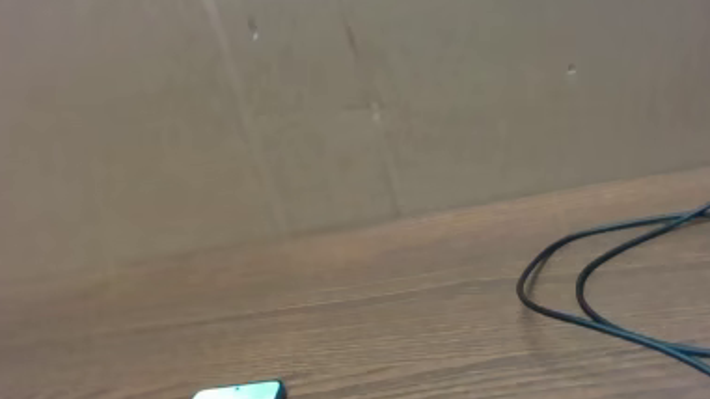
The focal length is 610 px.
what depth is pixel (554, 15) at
Approximately 53.3 centimetres
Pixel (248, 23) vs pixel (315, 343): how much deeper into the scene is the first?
Approximately 12.8 centimetres
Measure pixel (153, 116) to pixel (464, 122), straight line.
Approximately 33.5 centimetres
